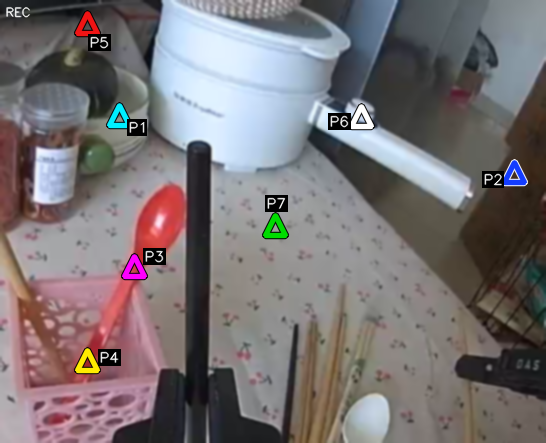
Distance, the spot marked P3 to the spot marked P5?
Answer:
57 cm
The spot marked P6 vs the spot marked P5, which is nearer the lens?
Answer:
The spot marked P6
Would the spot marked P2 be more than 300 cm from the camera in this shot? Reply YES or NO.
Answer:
NO
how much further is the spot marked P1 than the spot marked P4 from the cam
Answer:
24 cm
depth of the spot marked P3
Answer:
27 cm
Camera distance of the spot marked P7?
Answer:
53 cm
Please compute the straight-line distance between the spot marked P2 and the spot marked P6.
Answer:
82 cm
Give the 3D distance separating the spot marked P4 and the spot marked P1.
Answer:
31 cm
